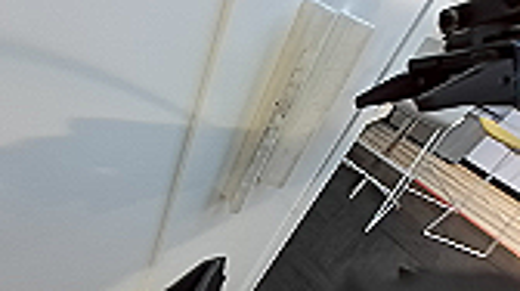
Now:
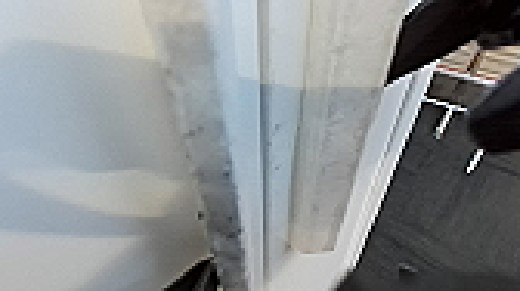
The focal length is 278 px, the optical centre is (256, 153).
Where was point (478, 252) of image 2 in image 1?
out of view
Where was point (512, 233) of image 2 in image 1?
out of view
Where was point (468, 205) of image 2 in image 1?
[373, 269]
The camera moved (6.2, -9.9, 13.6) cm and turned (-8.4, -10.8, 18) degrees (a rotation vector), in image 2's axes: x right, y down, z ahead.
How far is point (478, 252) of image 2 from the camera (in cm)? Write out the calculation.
In image 1: out of view, so can't triangulate
Estimated depth ≈ 116.3 cm
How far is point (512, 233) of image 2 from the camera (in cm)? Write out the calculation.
In image 1: out of view, so can't triangulate
Estimated depth ≈ 121.8 cm
